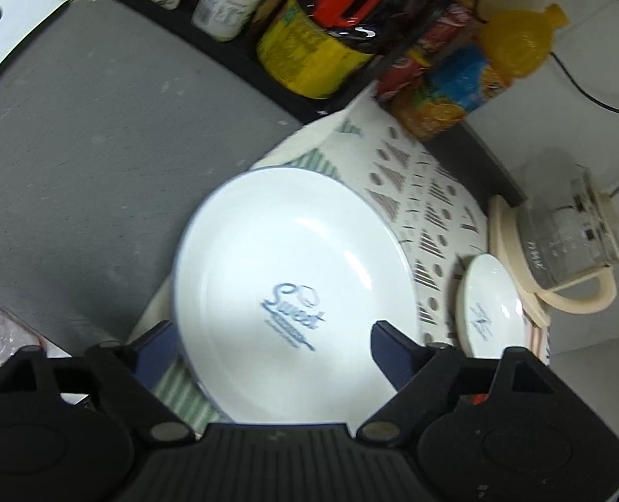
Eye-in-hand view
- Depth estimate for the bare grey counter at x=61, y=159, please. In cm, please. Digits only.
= 21.1
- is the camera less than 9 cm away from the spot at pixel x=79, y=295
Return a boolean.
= false
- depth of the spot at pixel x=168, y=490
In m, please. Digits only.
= 0.043
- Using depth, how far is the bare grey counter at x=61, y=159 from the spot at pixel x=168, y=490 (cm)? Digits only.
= 25.3
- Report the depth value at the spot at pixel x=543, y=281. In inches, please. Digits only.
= 18.2
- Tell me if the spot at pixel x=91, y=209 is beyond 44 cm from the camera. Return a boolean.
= false
